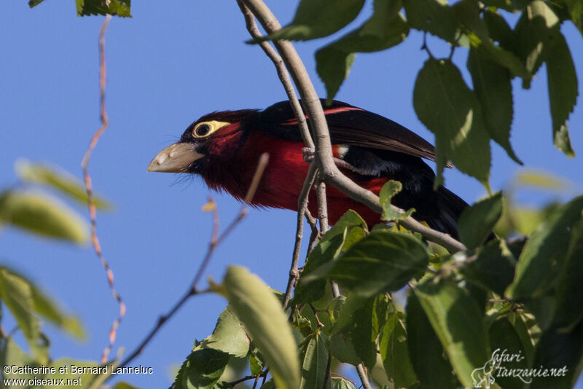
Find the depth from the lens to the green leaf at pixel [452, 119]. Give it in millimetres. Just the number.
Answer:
634
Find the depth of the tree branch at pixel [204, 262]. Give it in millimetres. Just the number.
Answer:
577
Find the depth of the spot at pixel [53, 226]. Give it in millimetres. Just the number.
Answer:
503
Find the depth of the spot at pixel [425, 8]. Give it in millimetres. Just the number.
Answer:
614
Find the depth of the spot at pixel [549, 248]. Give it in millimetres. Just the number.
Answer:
560
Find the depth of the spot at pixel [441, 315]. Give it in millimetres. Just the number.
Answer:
554
